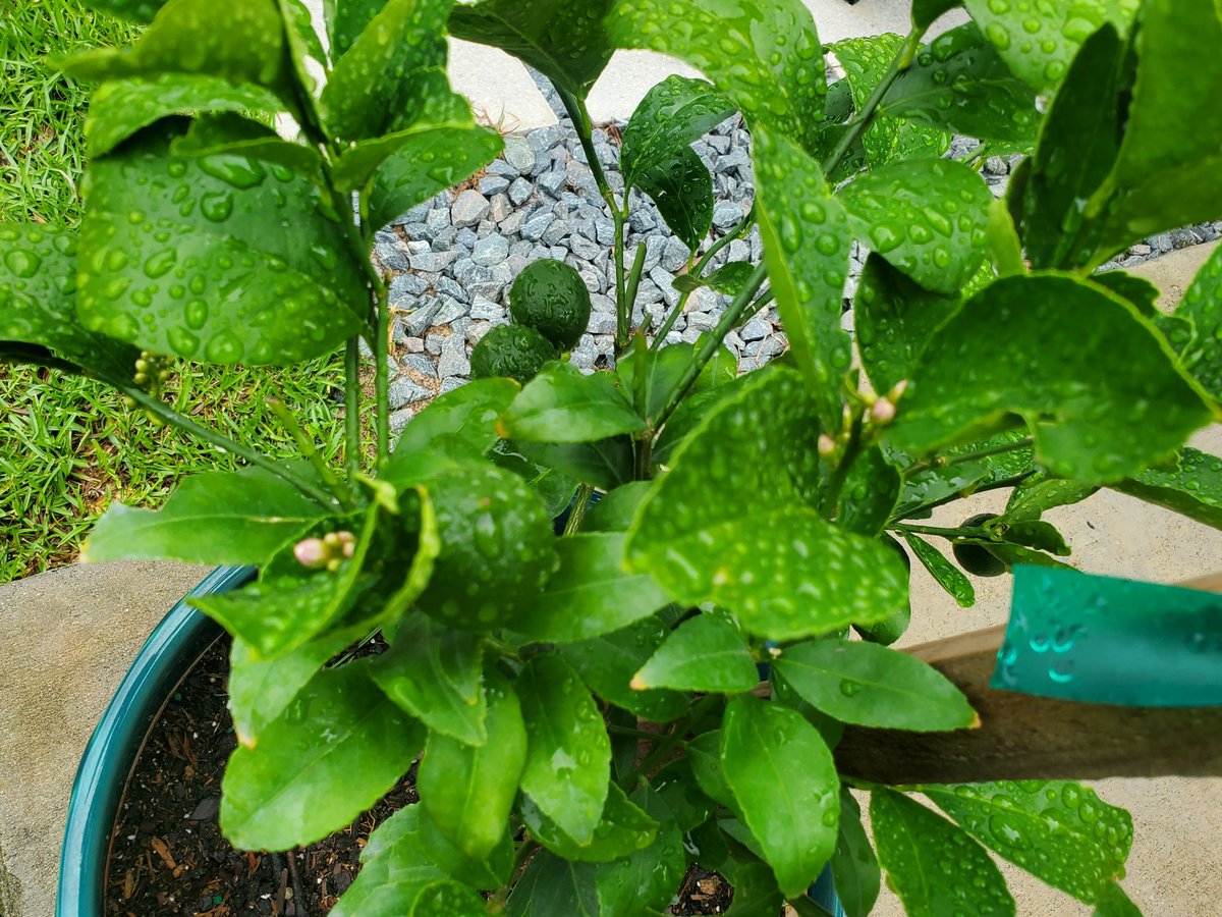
Could you tell me the width of the green unripe lime at x=551, y=302? Reply in plain English.
Around 0.038 meters across.
Give the depth of the green unripe lime at x=551, y=302 relative to the camera. Reply in plain English.
It's about 0.666 meters away.
